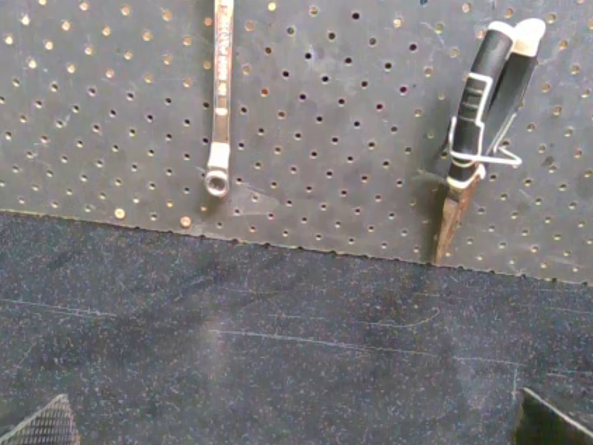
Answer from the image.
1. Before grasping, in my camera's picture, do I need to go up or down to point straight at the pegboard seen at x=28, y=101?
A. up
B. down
A
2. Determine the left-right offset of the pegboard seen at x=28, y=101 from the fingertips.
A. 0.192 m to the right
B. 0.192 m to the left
B
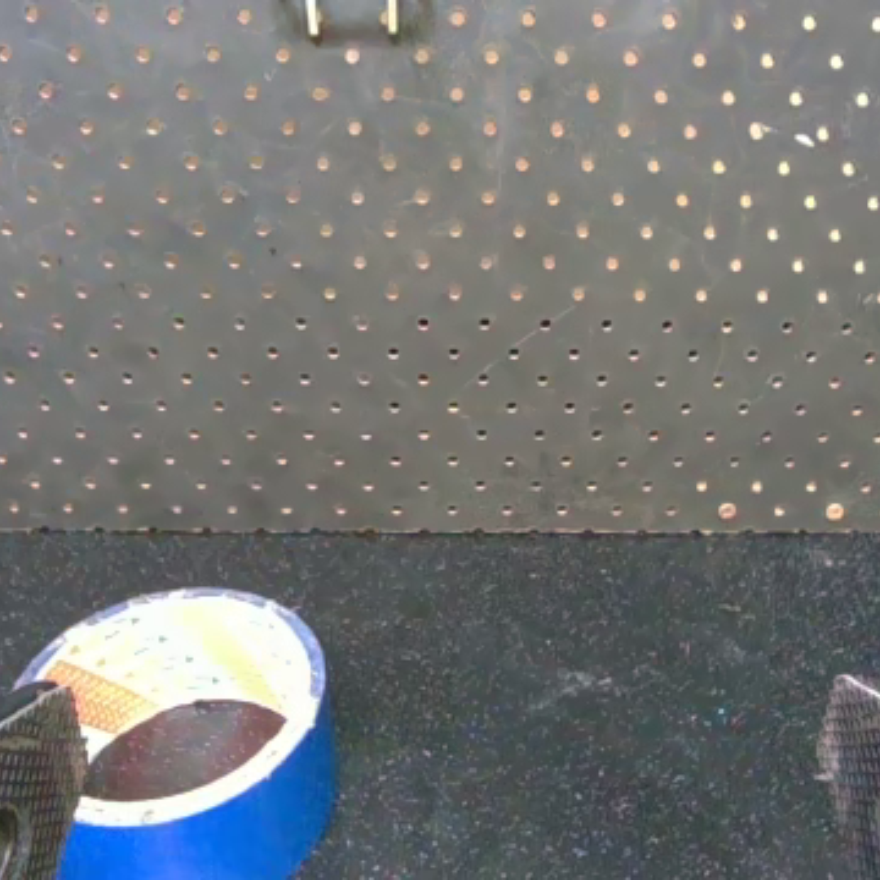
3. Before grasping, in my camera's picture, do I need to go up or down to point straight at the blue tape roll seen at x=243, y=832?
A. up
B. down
B
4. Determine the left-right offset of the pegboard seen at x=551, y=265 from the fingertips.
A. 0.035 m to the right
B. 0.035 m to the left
A
